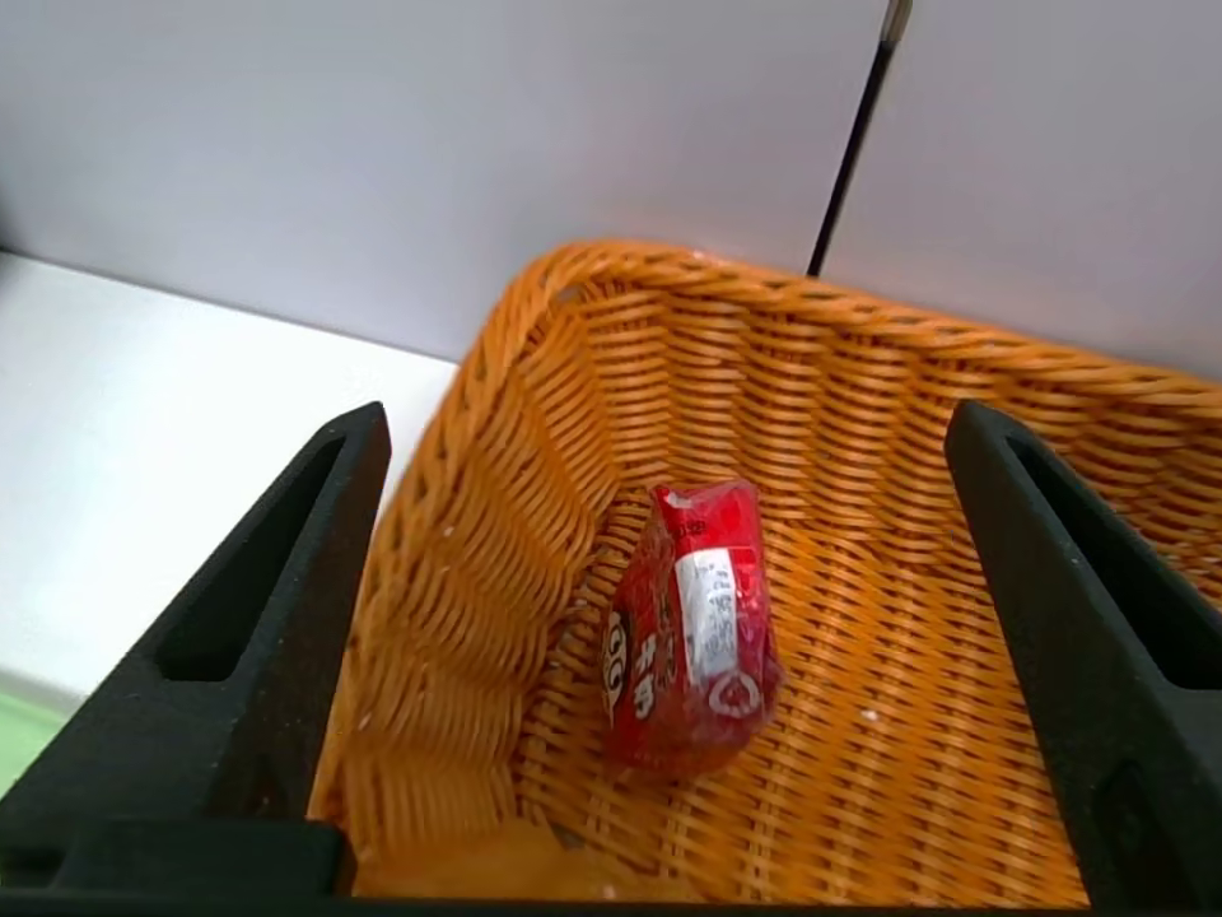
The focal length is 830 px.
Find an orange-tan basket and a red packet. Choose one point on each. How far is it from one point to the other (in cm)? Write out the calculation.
Orange-tan basket: at (680, 367), depth ≈ 26.1 cm
Red packet: at (691, 660), depth ≈ 16.6 cm
Offset in the image plane ≈ 7.1 cm
Depth offset = 26.1 - 16.6 = 9.5 cm
Distance = √(offset in the image plane² + depth offset²) = √(7.1² + 9.5²) = 11.9 cm
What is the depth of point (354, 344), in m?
0.343
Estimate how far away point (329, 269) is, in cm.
31.3
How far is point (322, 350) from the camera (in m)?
0.341
